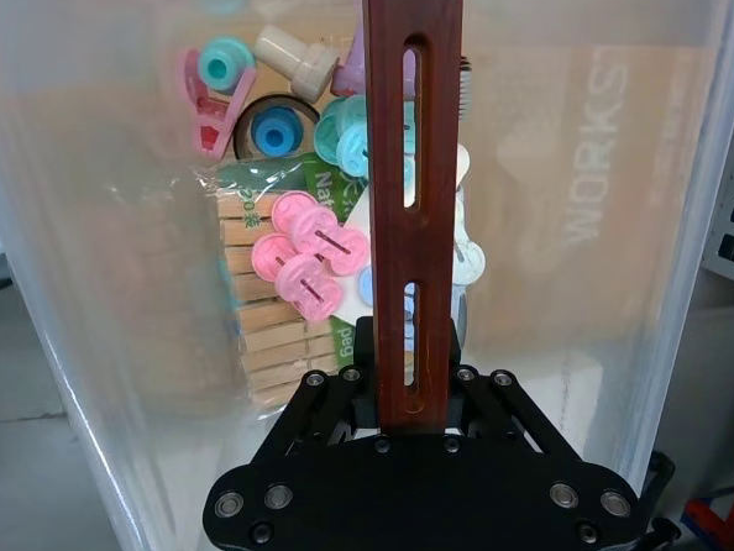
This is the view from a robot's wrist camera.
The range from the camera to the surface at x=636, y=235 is 49.8 cm.
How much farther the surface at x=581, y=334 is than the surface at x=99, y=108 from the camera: 21.7 cm.
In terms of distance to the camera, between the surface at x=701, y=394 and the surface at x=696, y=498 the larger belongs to the surface at x=696, y=498.
